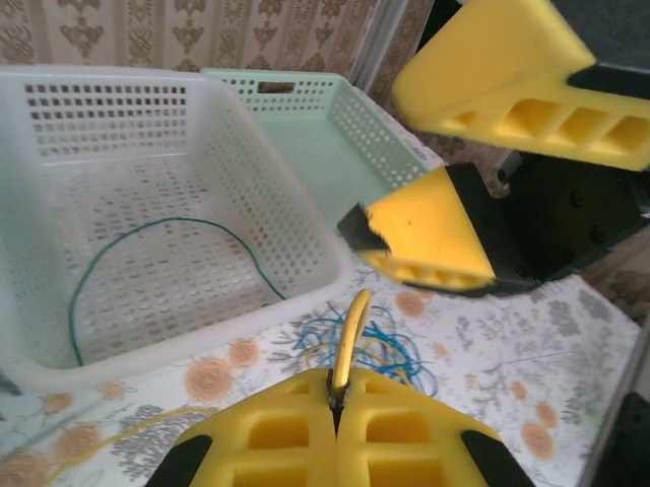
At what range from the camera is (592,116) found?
0.286 feet

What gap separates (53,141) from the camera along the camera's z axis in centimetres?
43.2

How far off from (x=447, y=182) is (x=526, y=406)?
0.399 m

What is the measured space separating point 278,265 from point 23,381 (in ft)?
0.812

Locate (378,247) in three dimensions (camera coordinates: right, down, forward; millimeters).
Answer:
(19, 1, 153)

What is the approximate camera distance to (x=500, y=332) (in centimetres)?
52.4

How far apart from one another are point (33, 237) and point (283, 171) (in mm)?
240

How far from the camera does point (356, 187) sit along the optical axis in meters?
0.622

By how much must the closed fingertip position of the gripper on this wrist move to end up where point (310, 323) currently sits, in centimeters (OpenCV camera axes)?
(-2.2, 5.2, 34.0)

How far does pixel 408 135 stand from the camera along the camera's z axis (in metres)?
0.800

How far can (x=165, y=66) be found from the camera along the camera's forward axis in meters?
0.583

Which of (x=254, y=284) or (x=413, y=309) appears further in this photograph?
(x=413, y=309)

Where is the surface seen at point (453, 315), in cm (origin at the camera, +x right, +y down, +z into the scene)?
(16.3, 9.3, 51.6)

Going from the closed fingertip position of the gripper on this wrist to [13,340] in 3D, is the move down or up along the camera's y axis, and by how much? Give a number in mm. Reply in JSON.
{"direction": "down", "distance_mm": 23}

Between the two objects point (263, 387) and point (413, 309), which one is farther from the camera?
point (413, 309)

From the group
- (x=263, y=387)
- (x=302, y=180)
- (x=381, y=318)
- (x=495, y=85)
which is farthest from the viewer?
(x=302, y=180)

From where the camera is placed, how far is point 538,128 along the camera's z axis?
0.295 ft

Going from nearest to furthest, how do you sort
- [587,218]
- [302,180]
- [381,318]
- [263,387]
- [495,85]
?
[495,85] → [587,218] → [263,387] → [381,318] → [302,180]

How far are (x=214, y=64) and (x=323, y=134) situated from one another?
0.209m

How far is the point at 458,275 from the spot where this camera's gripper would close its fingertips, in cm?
8.9

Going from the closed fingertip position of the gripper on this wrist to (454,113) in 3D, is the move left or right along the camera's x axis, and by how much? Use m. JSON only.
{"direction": "right", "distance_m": 0.027}

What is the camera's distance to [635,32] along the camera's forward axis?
7.9 centimetres

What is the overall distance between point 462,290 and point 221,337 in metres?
0.177

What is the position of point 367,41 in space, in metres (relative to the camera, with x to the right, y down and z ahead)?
(0.082, -0.434, 0.839)

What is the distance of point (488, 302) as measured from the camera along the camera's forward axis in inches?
21.82

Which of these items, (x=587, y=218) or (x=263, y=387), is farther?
(x=263, y=387)

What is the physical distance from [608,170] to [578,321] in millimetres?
563
